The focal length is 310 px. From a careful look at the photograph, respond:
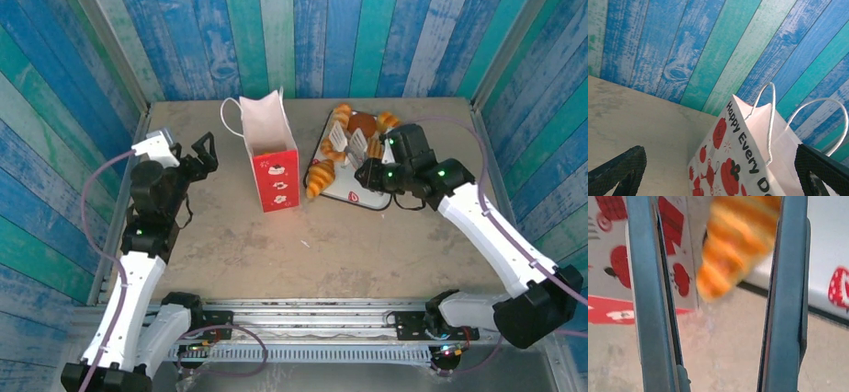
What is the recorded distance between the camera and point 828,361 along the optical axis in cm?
28.5

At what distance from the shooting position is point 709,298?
0.314m

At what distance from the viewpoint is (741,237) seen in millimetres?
286

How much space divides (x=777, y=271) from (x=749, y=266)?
21.8 centimetres

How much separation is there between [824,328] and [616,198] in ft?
0.734

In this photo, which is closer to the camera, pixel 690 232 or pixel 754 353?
pixel 754 353

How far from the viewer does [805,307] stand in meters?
0.084

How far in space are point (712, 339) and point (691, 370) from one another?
4.4 centimetres

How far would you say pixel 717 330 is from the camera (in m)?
0.345

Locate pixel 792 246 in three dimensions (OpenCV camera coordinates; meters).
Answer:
(0.021, -0.013, 0.088)

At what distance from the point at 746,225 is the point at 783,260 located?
7.97 inches

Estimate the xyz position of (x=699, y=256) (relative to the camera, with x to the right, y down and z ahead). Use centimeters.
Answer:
(-2.2, -4.4, 36.8)

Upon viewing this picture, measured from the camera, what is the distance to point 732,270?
11.68 inches

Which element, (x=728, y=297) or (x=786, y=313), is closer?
(x=786, y=313)

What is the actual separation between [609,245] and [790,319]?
20.8 cm

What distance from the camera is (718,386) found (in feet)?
1.104

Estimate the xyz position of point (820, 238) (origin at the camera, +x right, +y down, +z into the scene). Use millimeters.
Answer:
(98, -53, 299)

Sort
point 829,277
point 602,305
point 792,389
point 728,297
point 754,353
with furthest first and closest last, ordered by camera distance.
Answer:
point 728,297 → point 754,353 → point 829,277 → point 602,305 → point 792,389

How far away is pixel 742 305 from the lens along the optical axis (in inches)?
13.16

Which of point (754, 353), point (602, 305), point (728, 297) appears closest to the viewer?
point (602, 305)

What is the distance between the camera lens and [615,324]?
1.264 ft

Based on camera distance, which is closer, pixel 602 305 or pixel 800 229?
pixel 800 229

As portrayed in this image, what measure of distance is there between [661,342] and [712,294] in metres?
0.232
